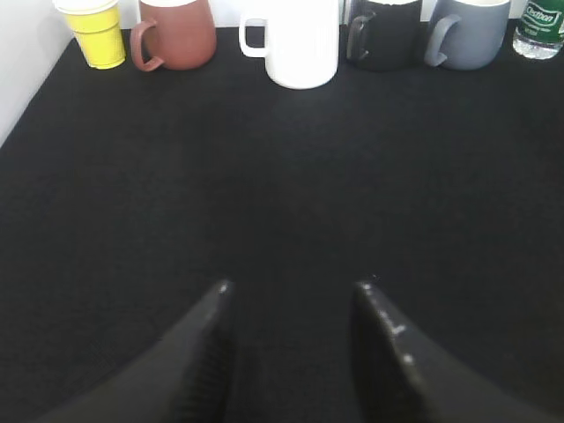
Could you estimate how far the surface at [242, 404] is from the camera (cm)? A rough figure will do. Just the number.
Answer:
28
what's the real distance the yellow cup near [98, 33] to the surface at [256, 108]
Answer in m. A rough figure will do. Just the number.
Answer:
0.23
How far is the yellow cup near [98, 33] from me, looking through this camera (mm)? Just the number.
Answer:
544
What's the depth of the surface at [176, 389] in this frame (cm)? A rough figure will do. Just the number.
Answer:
7
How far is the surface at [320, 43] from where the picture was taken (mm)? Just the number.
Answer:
503
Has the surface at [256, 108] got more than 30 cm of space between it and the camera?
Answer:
yes
